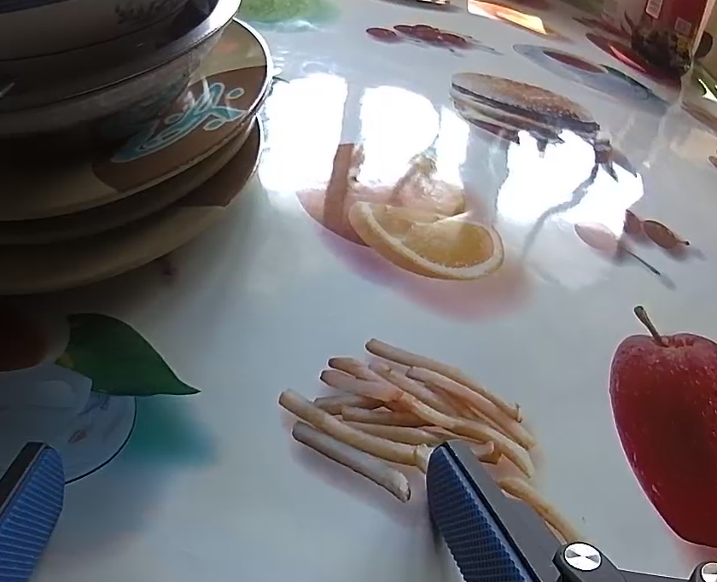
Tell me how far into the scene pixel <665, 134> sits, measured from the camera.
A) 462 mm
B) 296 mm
B) 296 mm
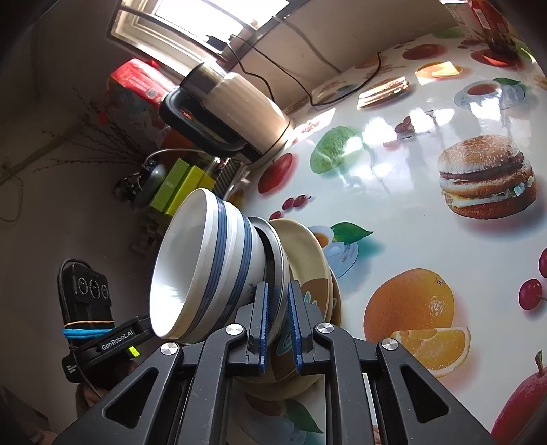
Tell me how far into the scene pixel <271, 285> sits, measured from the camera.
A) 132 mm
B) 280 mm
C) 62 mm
A) 132 mm
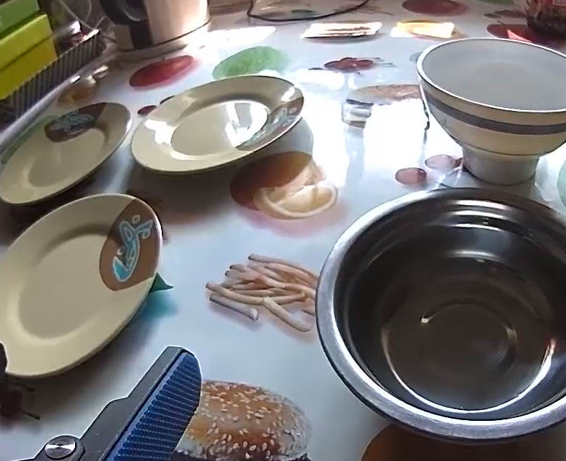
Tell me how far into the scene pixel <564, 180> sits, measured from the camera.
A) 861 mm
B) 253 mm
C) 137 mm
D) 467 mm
B) 253 mm
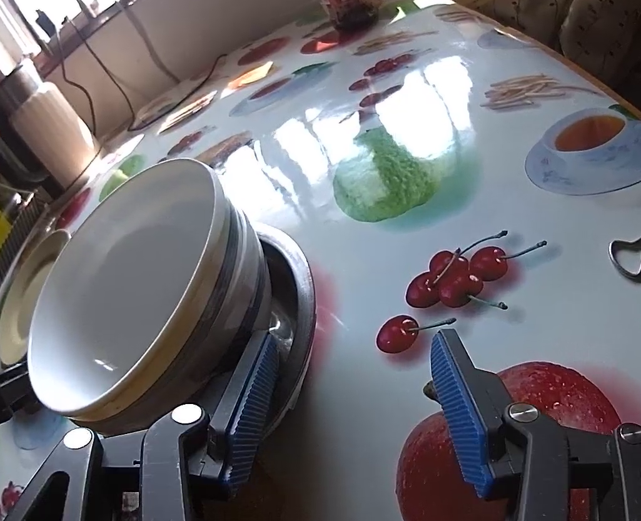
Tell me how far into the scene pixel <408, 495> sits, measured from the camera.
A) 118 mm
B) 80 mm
A) 118 mm
